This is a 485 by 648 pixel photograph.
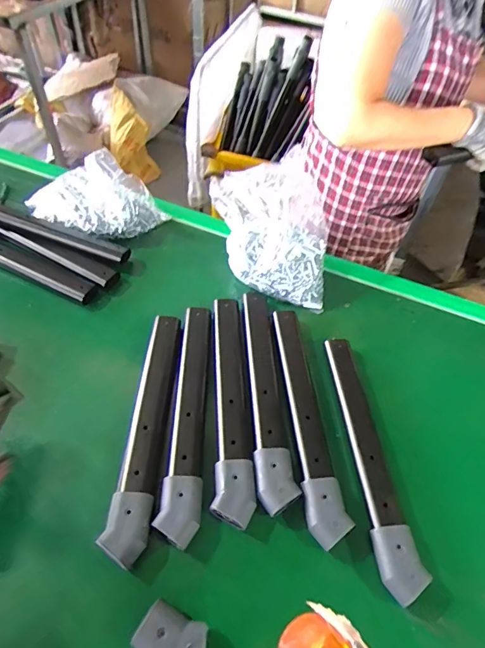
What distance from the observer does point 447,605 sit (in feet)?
1.710

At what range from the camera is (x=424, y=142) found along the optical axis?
0.741 meters

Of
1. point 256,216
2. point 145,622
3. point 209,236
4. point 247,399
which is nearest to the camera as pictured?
point 145,622

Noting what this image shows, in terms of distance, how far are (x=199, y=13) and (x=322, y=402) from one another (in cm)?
242.4

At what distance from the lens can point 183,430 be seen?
61.0 cm

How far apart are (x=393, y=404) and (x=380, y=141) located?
1.449 ft

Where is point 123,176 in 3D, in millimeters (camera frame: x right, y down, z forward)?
(-240, -296, 872)

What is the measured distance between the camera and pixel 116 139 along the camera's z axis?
2.199 metres

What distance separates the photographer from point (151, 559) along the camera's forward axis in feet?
1.703

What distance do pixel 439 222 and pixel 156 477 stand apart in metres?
1.727

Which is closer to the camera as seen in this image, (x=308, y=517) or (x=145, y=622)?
(x=145, y=622)

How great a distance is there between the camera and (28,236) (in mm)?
798

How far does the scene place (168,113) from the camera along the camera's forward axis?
2.474 m

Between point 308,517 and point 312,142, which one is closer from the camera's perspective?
point 308,517

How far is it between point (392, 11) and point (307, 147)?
317 mm

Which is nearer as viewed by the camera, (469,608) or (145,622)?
(145,622)

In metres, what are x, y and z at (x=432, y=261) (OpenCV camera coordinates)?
(0.852, -0.279, 1.942)

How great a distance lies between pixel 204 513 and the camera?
548mm

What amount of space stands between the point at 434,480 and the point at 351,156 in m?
0.634

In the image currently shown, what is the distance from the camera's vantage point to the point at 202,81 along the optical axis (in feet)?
4.335

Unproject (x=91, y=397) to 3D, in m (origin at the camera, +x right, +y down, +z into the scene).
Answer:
(-0.245, 0.119, 0.703)

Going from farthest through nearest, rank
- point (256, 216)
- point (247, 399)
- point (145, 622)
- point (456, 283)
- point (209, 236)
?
point (456, 283), point (209, 236), point (256, 216), point (247, 399), point (145, 622)

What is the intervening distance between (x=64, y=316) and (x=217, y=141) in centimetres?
107.0
